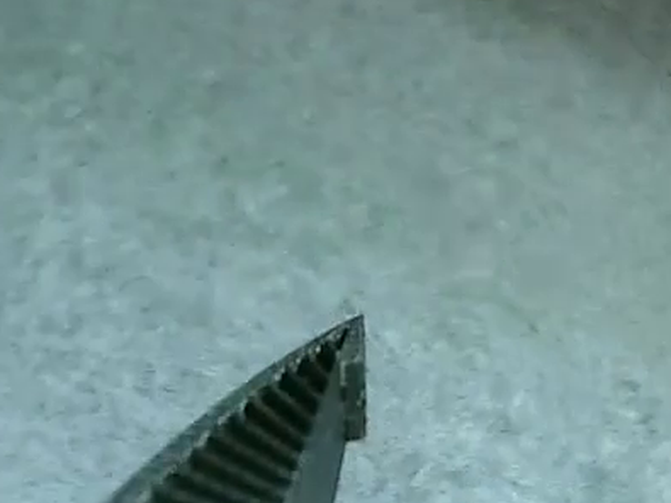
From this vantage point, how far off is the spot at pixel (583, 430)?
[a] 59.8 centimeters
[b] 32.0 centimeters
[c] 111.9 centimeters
b
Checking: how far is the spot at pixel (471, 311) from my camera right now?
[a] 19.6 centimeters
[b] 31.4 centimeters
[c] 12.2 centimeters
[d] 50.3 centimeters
b
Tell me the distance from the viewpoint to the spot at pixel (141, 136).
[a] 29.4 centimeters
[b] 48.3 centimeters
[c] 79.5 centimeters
a
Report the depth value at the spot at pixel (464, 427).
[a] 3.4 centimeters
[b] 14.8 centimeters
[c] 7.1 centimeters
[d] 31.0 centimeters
d
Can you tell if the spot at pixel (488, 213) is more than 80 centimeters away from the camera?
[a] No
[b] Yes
a
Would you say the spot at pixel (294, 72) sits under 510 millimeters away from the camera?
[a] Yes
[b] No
a
